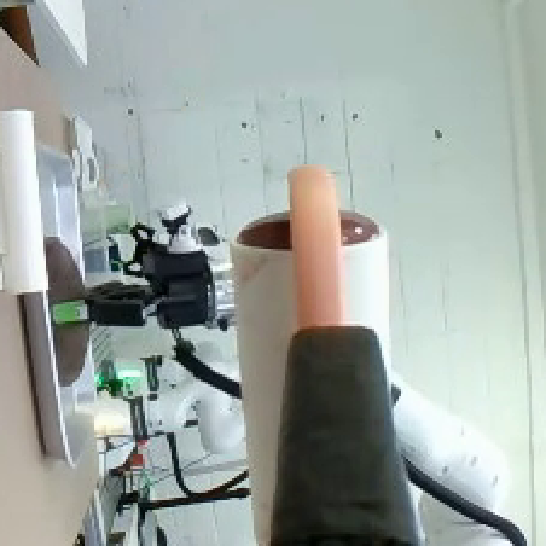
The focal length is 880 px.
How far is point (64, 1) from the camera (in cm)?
143.8
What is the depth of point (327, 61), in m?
3.92
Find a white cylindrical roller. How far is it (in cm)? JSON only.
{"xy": [13, 126], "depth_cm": 48.3}
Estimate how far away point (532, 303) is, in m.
4.00
